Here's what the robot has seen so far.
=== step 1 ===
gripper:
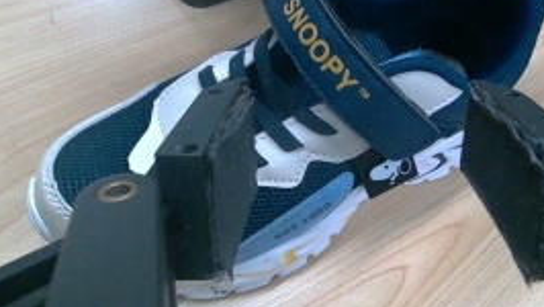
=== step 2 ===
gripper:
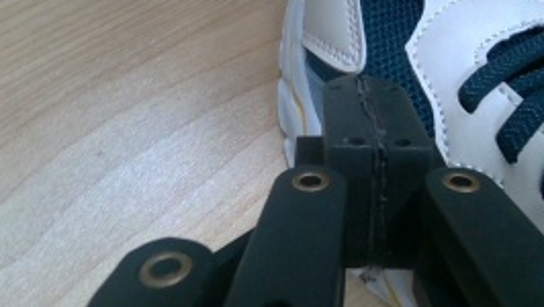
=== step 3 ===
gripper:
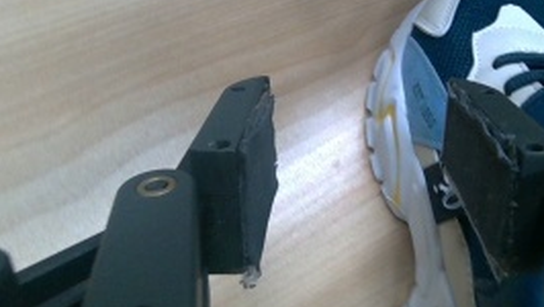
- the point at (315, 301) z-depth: 16.7 centimeters.
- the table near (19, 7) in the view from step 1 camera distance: 25.1 centimeters.
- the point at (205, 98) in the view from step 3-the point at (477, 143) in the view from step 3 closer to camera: The point at (477, 143) in the view from step 3.
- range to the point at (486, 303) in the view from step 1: 20.2 centimeters.
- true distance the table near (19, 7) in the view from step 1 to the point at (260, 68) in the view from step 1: 16.2 centimeters.
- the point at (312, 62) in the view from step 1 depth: 14.5 centimeters.
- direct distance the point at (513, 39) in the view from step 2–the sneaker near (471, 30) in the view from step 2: 1.1 centimeters.
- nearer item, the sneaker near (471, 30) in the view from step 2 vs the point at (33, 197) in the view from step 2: The sneaker near (471, 30) in the view from step 2.
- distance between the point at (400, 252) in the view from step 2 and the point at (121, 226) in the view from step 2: 8.4 centimeters.
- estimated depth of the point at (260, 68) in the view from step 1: 16.6 centimeters.
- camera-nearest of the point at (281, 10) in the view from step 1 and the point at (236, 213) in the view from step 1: The point at (236, 213) in the view from step 1.
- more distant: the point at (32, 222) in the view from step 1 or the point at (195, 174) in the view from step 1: The point at (32, 222) in the view from step 1.
